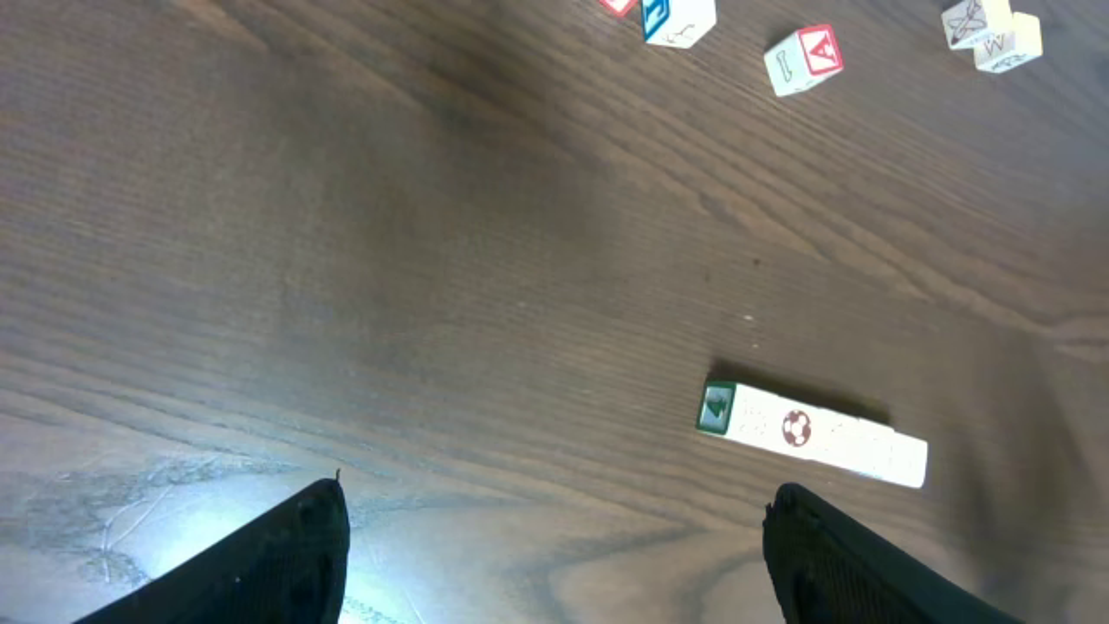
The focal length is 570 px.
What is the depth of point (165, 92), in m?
0.24
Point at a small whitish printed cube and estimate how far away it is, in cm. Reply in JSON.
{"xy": [1011, 49], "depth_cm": 40.9}
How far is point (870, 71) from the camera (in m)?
0.40
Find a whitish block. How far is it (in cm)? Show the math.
Pixel: (680, 26)
Edge pixels: (643, 24), (713, 24)
Size in the image = 713 - 643 = 70 px
Actual size ≈ 3.9 cm
Distance from the camera = focal length · actual size / size in the image = 570 · 3.9 / 70 = 31.8 cm
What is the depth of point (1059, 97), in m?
0.47
